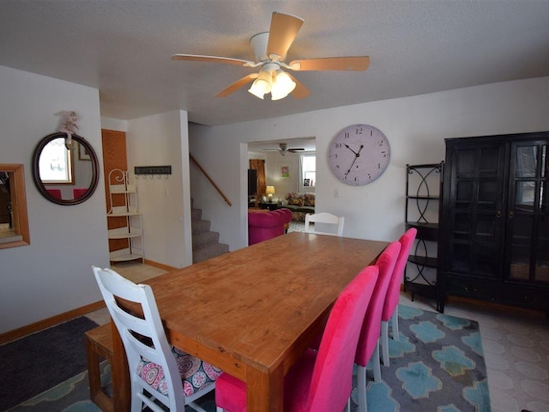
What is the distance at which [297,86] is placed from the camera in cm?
192

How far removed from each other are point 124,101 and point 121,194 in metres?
1.73

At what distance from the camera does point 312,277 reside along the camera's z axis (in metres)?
1.58

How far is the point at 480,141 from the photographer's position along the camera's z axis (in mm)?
2500

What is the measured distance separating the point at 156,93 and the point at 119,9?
4.97ft

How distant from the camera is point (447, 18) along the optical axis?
1.60 meters

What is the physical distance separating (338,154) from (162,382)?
10.2 ft

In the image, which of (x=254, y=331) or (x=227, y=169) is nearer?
(x=254, y=331)

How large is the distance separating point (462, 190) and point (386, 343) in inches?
65.1

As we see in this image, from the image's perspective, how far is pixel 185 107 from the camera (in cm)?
352

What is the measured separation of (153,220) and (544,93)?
486cm

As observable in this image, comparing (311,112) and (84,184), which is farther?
(311,112)

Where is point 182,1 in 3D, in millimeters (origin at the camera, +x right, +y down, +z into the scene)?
(-481, -1064, 1428)

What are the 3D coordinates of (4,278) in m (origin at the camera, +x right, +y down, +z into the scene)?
(-2.30, 0.62, 2.32)

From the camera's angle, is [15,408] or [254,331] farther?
[15,408]

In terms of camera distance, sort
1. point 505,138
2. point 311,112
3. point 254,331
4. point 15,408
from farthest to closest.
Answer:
point 311,112
point 505,138
point 15,408
point 254,331

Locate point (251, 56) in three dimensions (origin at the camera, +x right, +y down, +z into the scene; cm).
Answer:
(-18, -113, 208)

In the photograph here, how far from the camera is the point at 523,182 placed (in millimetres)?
2419

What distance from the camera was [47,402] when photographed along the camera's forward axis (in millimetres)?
1686

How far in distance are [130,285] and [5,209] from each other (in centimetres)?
236

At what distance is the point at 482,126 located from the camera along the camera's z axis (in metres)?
2.84

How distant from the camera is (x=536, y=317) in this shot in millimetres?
2664

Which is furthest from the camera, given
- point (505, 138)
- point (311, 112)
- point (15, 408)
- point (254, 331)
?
point (311, 112)
